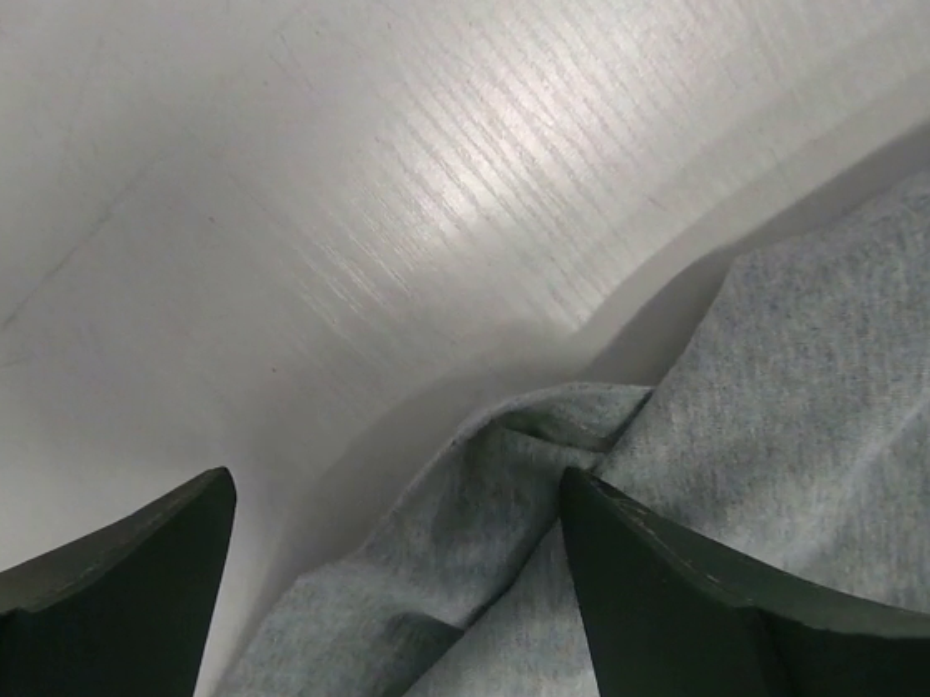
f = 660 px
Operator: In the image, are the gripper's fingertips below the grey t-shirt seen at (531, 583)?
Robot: No.
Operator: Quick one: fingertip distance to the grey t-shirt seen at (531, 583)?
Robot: Around 39 millimeters to the grey t-shirt seen at (531, 583).
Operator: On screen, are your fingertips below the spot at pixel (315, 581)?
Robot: No.
